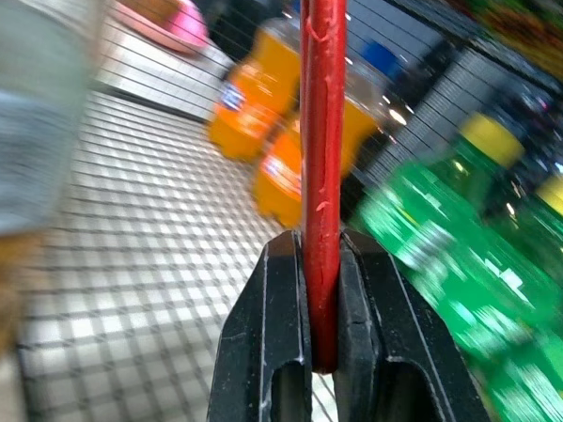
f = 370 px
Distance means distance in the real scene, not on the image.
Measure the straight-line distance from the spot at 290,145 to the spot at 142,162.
approximately 11.1 cm

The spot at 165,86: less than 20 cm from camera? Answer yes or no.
no

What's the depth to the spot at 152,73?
approximately 42.0 cm

